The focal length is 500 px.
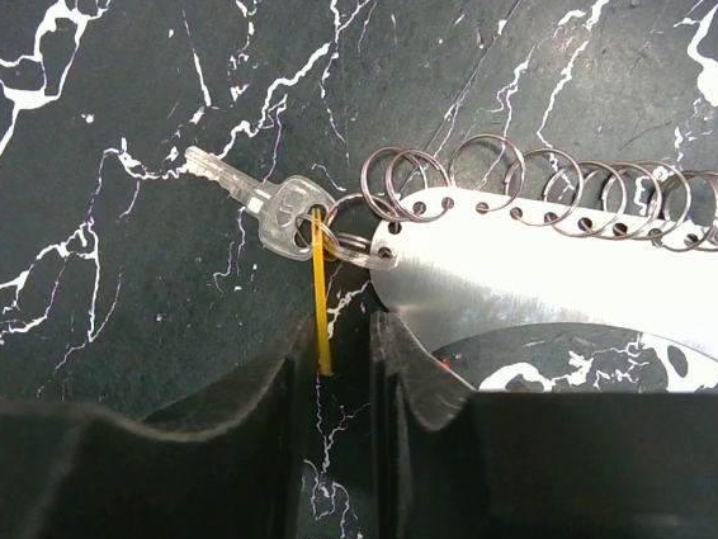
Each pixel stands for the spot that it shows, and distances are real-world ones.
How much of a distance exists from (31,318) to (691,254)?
0.702 ft

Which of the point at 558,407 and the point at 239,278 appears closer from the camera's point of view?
the point at 558,407

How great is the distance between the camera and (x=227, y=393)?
8.7 centimetres

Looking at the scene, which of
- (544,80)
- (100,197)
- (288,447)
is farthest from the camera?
(100,197)

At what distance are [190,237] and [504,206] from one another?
100 mm

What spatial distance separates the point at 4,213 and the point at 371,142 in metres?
0.128

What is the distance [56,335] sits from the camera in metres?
0.172

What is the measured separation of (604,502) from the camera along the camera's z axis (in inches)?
1.19

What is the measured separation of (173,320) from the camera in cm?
16.6

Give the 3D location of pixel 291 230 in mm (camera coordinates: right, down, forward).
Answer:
(-21, -12, 158)

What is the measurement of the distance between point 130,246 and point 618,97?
159mm

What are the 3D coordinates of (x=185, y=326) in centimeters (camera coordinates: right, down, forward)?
(-5.7, 1.9, 16.5)

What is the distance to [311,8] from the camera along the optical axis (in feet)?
0.503

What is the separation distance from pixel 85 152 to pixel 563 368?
0.169 m

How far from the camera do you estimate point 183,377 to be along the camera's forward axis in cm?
16.7

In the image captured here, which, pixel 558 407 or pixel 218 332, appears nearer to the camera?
pixel 558 407

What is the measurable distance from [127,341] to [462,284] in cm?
11.2

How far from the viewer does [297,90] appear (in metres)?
0.155

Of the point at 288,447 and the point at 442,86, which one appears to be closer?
the point at 288,447

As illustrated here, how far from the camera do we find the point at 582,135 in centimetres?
14.5

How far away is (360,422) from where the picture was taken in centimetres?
15.9

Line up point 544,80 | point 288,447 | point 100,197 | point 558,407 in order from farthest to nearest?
point 100,197, point 544,80, point 288,447, point 558,407

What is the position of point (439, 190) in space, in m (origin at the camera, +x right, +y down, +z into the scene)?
(0.024, -0.024, 0.151)
